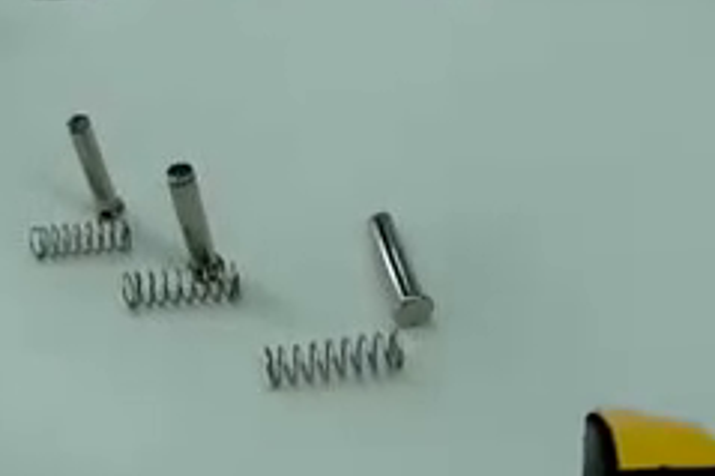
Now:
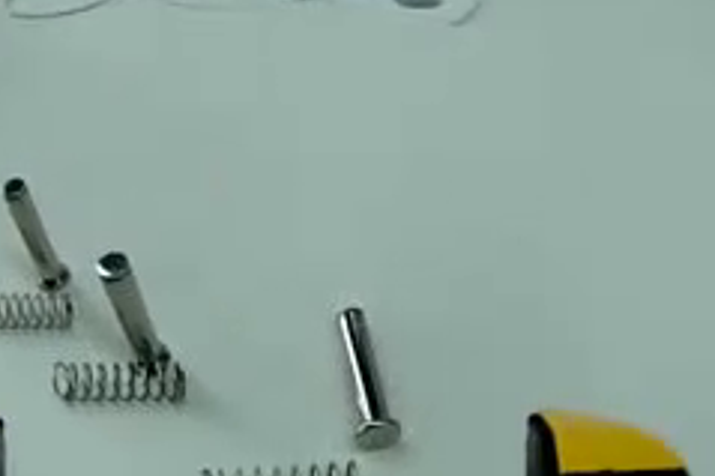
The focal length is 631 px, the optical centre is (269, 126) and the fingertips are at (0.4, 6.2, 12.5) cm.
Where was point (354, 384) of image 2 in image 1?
[388, 273]
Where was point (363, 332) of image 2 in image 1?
[392, 232]
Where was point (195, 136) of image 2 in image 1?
[227, 86]
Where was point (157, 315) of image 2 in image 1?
[208, 231]
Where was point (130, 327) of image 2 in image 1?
[191, 234]
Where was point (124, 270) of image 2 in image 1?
[188, 177]
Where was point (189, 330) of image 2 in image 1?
[239, 241]
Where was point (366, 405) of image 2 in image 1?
[401, 290]
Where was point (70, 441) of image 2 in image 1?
[135, 342]
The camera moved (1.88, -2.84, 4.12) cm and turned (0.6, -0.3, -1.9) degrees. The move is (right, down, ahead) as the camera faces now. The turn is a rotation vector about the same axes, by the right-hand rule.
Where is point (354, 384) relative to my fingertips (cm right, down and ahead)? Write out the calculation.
Same point in image 1: (388, 273)
Lens distortion: too large to triangulate
Depth by eye ≈ 21.4 cm
Right of the camera ≈ 3.1 cm
Down from the camera ≈ 9.4 cm
From the fingertips = (right, down, depth) − fingertips = (3.1, 9.4, 21.4) − (0.4, 6.2, 12.5) = (2.7, 3.2, 8.9) cm
Would closing now pinch that exact spot? no
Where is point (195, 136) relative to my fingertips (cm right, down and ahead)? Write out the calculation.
Same point in image 1: (227, 86)
Lens distortion: small
Without the rotation = (227, 86) rotated by (-0.6, 0.3, 1.9) degrees = (232, 91)
Parallax in y = 91 − 136 = -45 px
Pixels from centre = 91 − 126 = -35 px
Depth = (focal length × move down − pixels from centre × move ahead) ÷ parallax = (631 × (-2.84) − (-35) × 4.12) ÷ (-45) = (-1792.04 − (-144.2)) ÷ (-45) = -1647.84 ÷ (-45) = 36.6 cm
Right of the camera = (x − centre x) × depth ÷ focal length = (195 − 269) × 36.6 ÷ 631 = -4.3 cm
Down from the camera = (y − centre y) × depth ÷ focal length = (136 − 126) × 36.6 ÷ 631 = 0.6 cm
From the fingertips = (right, down, depth) − fingertips = (-4.3, 0.6, 36.6) − (0.4, 6.2, 12.5) = (-4.7, -5.6, 24.1) cm
Would closing now pinch that exact spot? no
